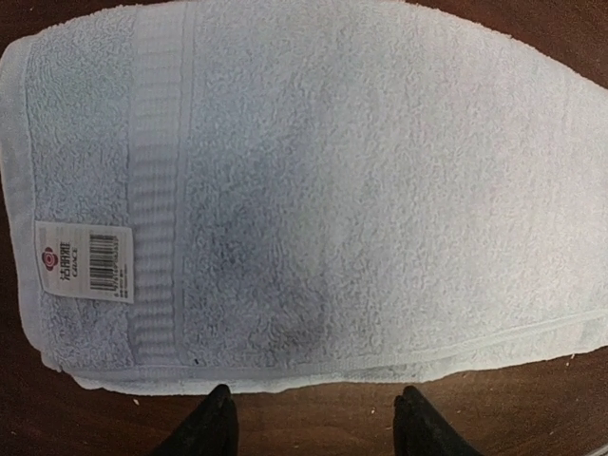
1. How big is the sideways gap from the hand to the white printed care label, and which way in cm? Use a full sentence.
Measured sideways from the fingers, the position of the white printed care label is 9.2 cm to the left.
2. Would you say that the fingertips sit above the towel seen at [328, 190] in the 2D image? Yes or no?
No.
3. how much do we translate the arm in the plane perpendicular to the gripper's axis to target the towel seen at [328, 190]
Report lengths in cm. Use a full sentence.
The in-plane displacement between the gripper axis and the towel amounts to 0.5 cm to the right and 5.4 cm up.
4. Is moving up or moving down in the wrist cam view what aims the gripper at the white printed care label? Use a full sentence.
To line up on the white printed care label, the camera view shows the gripper should go up.
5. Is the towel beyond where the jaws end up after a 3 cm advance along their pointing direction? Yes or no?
yes
